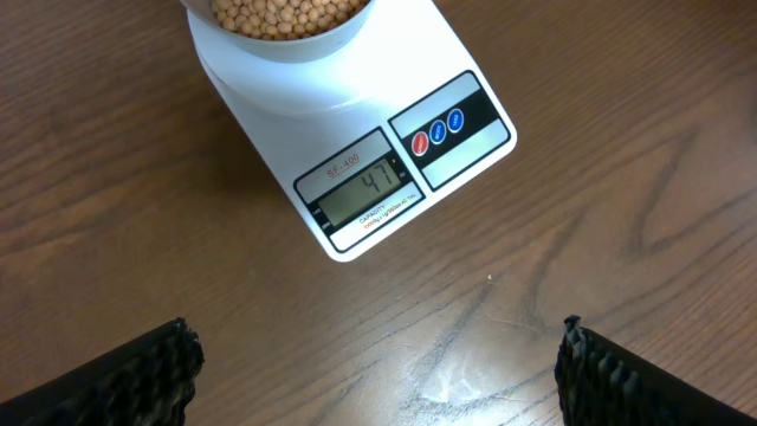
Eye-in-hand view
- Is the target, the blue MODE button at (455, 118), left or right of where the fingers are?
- right
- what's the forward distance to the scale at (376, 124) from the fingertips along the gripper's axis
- approximately 17.7 cm
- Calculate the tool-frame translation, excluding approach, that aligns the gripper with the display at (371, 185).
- 0.6 cm to the left, 2.1 cm down
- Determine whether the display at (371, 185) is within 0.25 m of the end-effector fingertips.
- yes
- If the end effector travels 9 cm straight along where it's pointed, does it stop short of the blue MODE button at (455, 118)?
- yes
